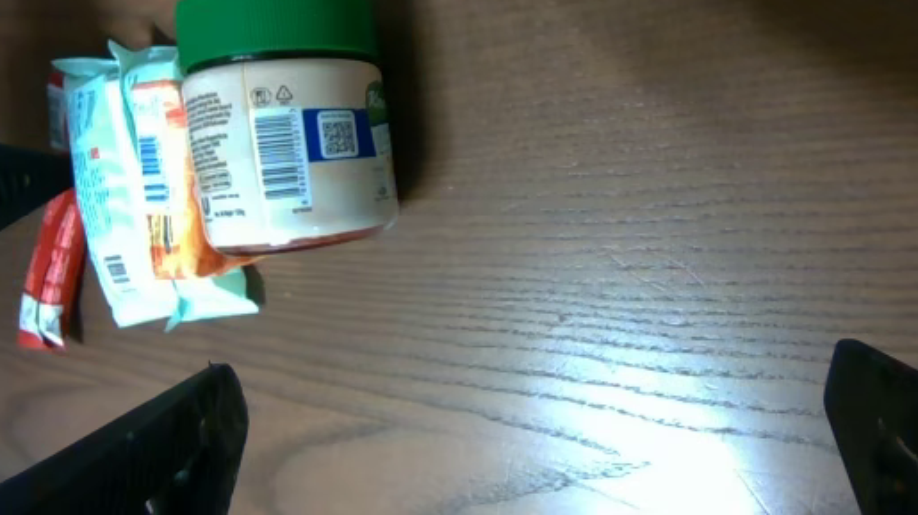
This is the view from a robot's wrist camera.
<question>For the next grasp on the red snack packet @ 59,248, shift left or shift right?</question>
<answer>left</answer>
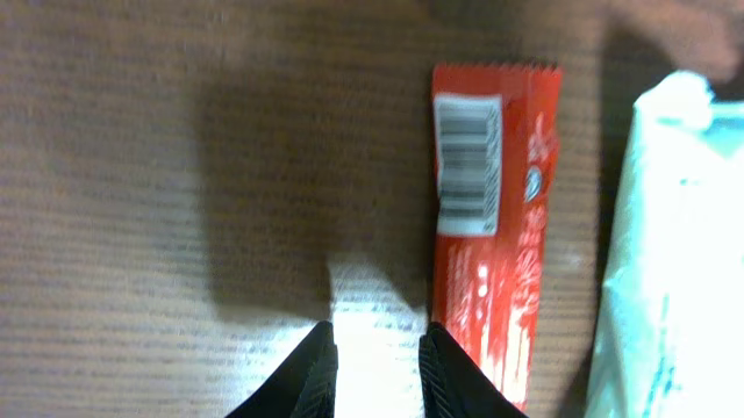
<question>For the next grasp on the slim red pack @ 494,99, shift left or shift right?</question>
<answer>right</answer>
